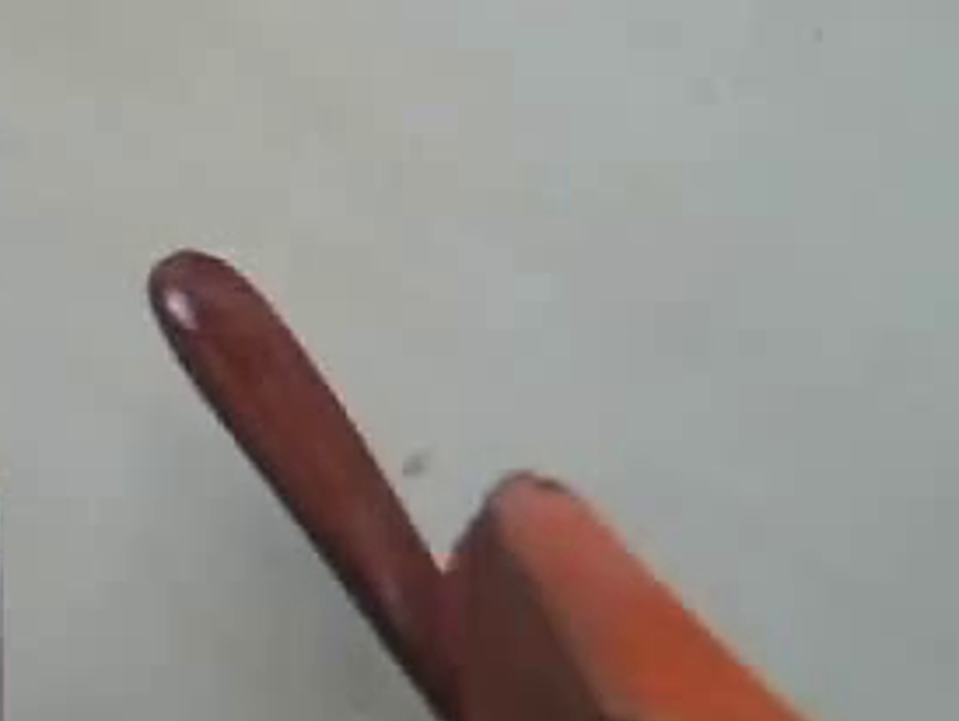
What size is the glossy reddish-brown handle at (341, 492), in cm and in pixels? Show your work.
Physical size ≈ 6.1 cm
Edge pixels: (168, 256), (447, 637)
Apparent size = √((447 − 168)² + (637 − 256)²) = 472 px
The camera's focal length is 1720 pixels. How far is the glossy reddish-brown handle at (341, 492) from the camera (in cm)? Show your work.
Depth = focal length × physical size / apparent size = 1720 × 6.1 / 472 = 22.2 cm
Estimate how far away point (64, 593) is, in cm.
26.5
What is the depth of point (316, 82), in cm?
31.6
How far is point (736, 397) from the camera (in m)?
0.340
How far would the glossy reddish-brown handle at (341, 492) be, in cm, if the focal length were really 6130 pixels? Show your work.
Depth = focal length × physical size / apparent size = 6130 × 6.1 / 472 = 79.2 cm
